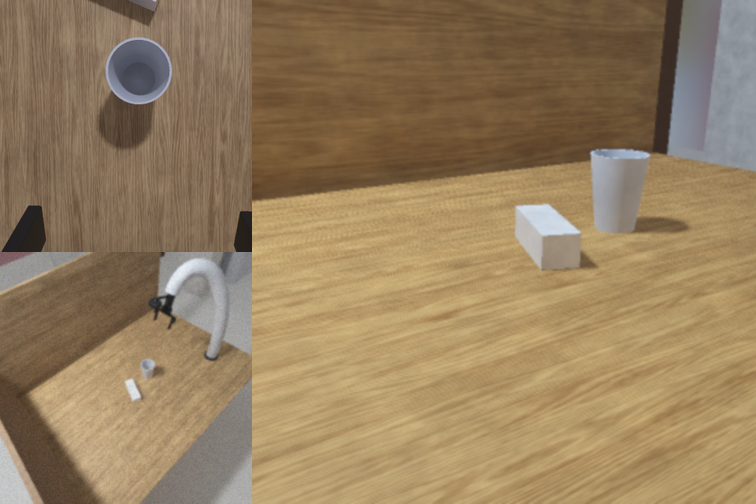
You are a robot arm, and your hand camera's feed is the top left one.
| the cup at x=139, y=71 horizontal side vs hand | left |
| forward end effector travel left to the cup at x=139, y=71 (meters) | 0.371 |
